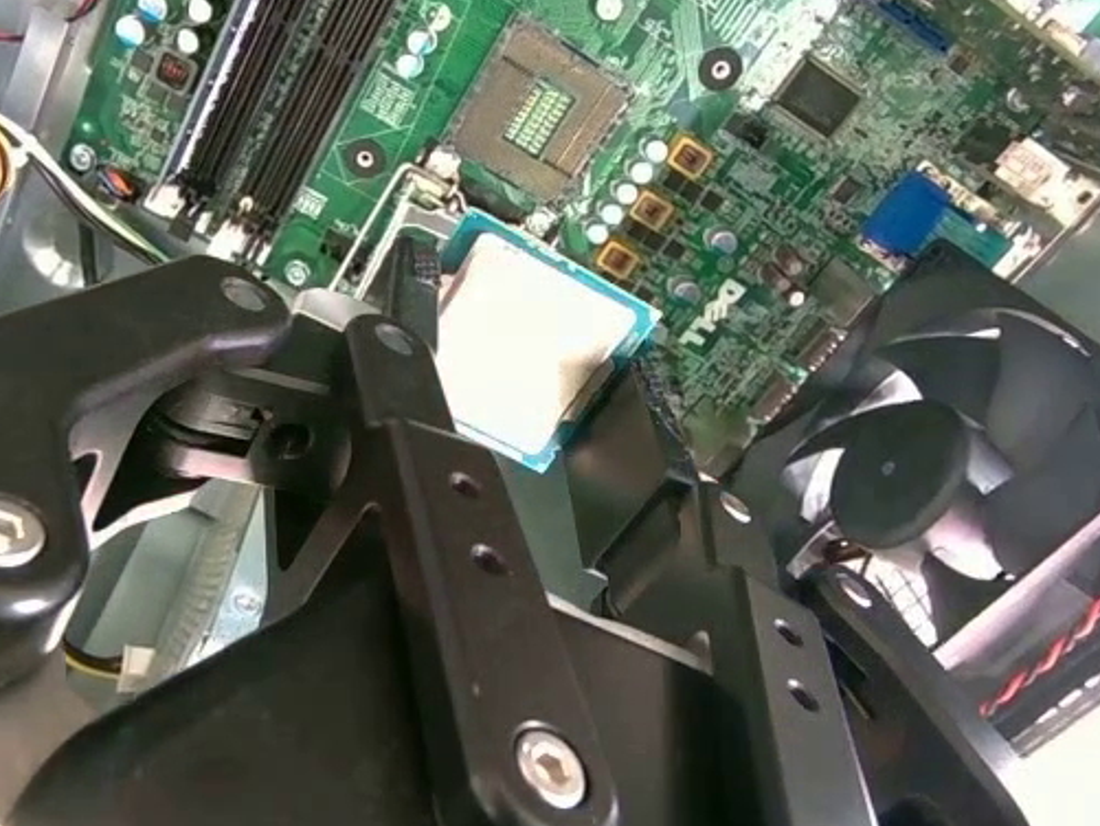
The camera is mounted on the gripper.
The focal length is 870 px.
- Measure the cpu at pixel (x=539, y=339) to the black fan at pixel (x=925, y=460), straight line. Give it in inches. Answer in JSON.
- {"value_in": 4.0}
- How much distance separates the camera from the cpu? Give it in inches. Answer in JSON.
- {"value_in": 5.8}
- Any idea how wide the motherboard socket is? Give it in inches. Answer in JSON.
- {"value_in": 1.6}
